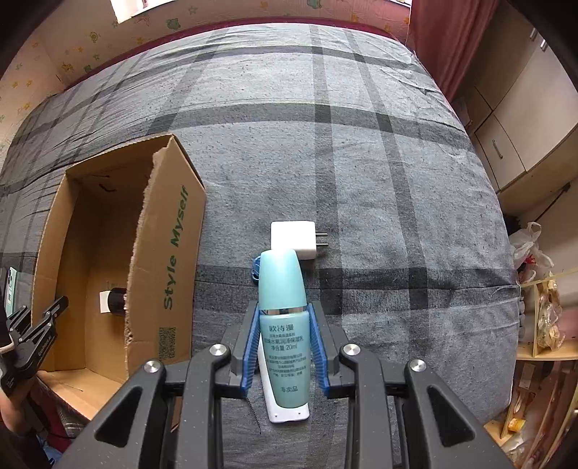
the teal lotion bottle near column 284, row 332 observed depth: 0.10 m
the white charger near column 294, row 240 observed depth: 0.25 m
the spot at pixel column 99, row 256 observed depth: 0.26 m
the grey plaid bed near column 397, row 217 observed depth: 0.28 m
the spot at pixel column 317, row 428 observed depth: 0.20 m
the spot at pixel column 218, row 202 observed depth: 0.28 m
